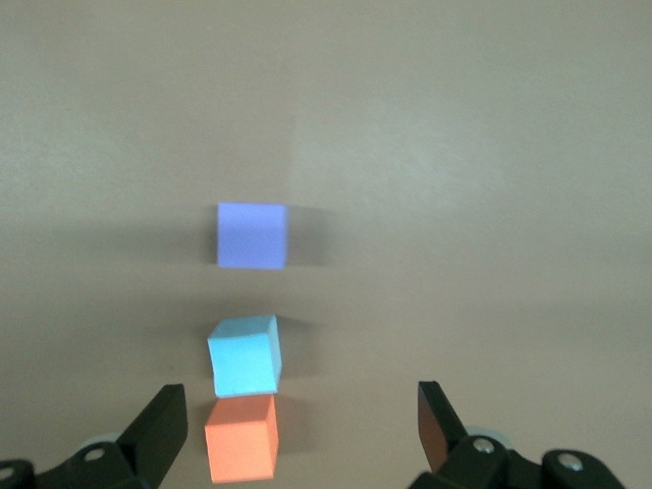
The 3D distance between point (212, 69) and point (512, 300) comes to 40.5cm.
In this image, the depth of point (621, 131) is roughly 42.1cm.
In this photo, of point (432, 383) and point (212, 69), the more distant one is point (212, 69).
Looking through the camera, point (112, 157) is about 40.4cm away.
Measured from the camera, point (206, 455) is 44.8cm away.
The depth of point (512, 300) is 43.9cm.
